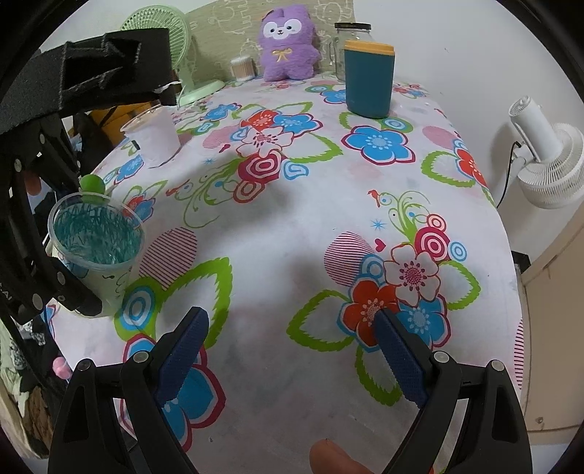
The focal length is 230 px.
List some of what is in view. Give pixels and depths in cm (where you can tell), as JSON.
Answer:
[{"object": "white cup", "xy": [152, 137], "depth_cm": 22.3}, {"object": "flowered tablecloth", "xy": [292, 219], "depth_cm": 16.5}, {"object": "white fan", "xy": [544, 164]}, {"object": "green fan", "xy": [172, 44]}, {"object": "purple plush", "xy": [287, 44]}, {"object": "teal tumbler", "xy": [369, 78], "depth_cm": 20.5}]

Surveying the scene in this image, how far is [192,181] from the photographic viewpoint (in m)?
0.217

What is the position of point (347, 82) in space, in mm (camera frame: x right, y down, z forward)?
(75, -221, 231)

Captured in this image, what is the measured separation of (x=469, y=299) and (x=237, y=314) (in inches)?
5.89

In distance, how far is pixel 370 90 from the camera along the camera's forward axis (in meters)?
0.217

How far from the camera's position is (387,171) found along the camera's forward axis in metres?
0.182

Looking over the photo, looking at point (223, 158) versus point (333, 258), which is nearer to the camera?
point (333, 258)

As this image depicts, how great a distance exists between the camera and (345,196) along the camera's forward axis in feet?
0.560

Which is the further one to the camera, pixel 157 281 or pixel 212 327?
pixel 157 281

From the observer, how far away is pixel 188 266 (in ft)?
0.508

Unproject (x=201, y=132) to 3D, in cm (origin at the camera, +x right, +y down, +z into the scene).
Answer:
(-13.8, -18.1, 29.5)

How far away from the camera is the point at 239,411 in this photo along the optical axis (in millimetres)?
96

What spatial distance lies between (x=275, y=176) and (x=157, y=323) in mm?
157

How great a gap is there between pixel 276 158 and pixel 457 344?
8.61 inches

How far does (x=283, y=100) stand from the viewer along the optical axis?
0.322m

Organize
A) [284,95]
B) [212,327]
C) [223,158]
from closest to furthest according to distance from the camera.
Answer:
[212,327], [223,158], [284,95]

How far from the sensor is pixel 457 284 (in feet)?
0.381

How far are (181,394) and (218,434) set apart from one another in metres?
0.033
